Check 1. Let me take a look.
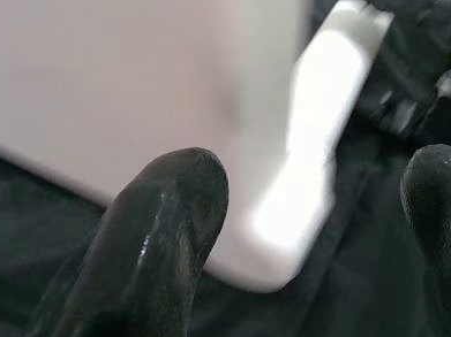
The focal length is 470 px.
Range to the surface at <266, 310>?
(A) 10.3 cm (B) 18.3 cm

(B)

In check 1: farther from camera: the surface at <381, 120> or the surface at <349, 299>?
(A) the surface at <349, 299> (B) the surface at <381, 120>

(B)

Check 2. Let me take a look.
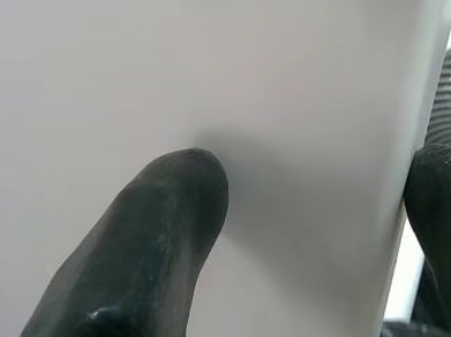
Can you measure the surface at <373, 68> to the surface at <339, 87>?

0.7 cm

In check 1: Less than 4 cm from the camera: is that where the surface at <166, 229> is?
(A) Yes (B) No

(B)

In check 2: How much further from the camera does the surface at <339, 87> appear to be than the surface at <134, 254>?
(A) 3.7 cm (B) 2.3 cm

(B)

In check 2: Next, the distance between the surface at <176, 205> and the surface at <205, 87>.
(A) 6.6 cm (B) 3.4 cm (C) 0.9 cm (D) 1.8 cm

(B)

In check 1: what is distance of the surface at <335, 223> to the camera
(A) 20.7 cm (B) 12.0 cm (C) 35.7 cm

(A)

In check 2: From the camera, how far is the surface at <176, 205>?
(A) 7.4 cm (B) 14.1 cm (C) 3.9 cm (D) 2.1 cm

(A)

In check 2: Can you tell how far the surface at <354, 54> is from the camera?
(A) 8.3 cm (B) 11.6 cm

(A)

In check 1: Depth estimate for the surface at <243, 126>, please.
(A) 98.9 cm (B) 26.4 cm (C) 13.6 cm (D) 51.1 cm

(C)

